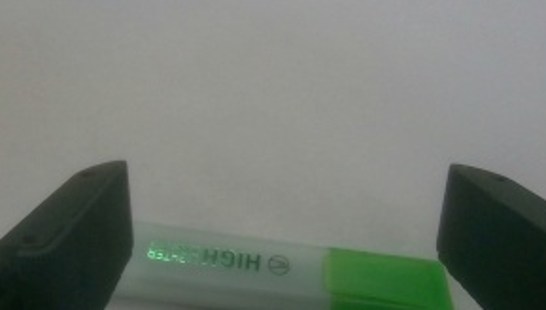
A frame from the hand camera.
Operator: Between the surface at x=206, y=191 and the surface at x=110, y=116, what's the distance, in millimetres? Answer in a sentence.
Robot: The estimated distance from the surface at x=110, y=116 to the surface at x=206, y=191 is 65 mm.
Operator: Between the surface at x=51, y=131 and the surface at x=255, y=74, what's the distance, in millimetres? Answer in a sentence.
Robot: The estimated distance from the surface at x=255, y=74 to the surface at x=51, y=131 is 109 mm.
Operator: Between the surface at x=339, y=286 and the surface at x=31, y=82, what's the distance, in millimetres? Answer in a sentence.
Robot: The estimated distance from the surface at x=31, y=82 to the surface at x=339, y=286 is 181 mm.
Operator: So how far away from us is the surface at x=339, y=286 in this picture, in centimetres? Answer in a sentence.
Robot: In this image, the depth of the surface at x=339, y=286 is roughly 14 cm.
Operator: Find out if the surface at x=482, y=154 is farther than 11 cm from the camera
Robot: Yes.
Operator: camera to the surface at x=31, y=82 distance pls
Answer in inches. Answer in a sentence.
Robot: Measured from the camera, the surface at x=31, y=82 is 8 in away.
